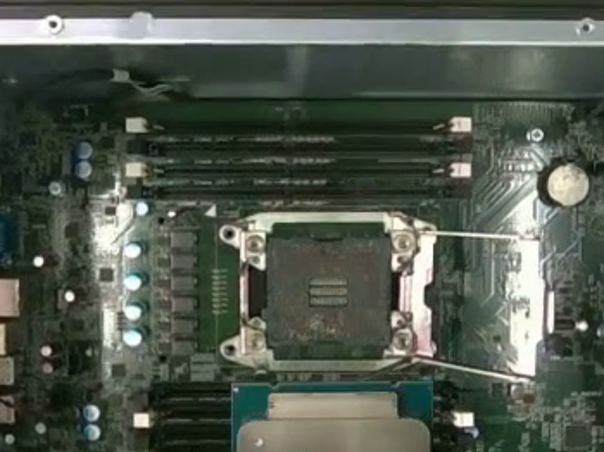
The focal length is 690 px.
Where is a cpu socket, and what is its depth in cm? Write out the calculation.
Position in the image: (332, 285)
Edges: (240, 291), (423, 291)
Size in pixels = 423 - 240 = 183 px
Actual size ≈ 8.7 cm
Depth = focal length * actual size / size in pixels = 690 * 8.7 / 183 = 32.8 cm
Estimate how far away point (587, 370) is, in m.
0.333
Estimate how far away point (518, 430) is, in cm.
33.3
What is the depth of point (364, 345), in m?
0.328
